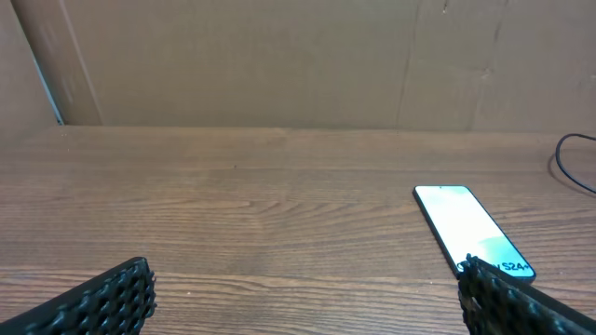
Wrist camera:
Question: What distance separates the spot at pixel (195, 211) from the camera?
Answer: 38.8 centimeters

Question: From this vantage point, how far off is the spot at pixel (298, 236)?
Answer: 34.8 centimeters

Question: Let me know the depth of the spot at pixel (297, 103).
Answer: 61.3 centimeters

